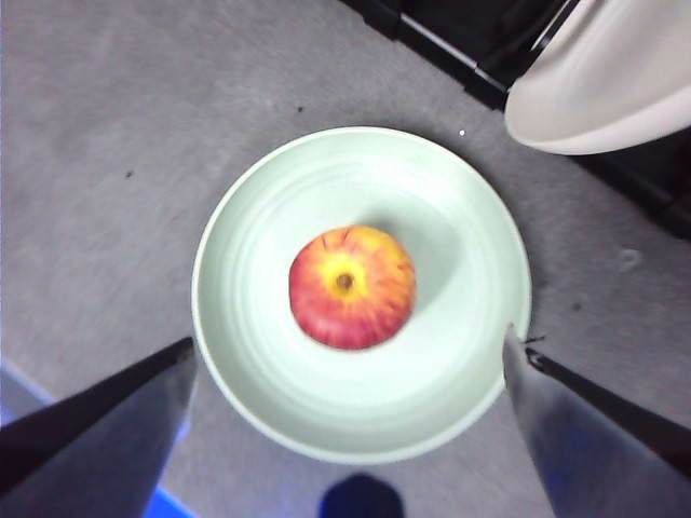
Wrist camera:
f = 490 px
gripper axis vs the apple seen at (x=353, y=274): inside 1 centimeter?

no

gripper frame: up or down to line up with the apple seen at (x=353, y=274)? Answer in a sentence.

In the gripper's frame, the vertical direction toward the apple seen at (x=353, y=274) is down.

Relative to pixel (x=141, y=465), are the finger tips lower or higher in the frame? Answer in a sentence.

In the frame, the finger tips appear higher than pixel (x=141, y=465).

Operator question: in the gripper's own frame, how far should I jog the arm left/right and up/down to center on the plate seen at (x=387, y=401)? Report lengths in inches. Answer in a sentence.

The sideways and vertical offset from the gripper's axis to the plate seen at (x=387, y=401) is 0.8 inches right and 4.8 inches down.

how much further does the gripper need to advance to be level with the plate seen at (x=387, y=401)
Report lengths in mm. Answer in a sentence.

Measured along the approach axis, the fingertips are short of the plate seen at (x=387, y=401) by 135 millimeters.

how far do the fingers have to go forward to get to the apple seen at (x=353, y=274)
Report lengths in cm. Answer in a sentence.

For the fingertips to be even with the apple seen at (x=353, y=274), the arm must advance 11.1 centimeters.

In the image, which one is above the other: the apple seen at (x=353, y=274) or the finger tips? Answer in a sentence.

The apple seen at (x=353, y=274) appears above the finger tips in the image.

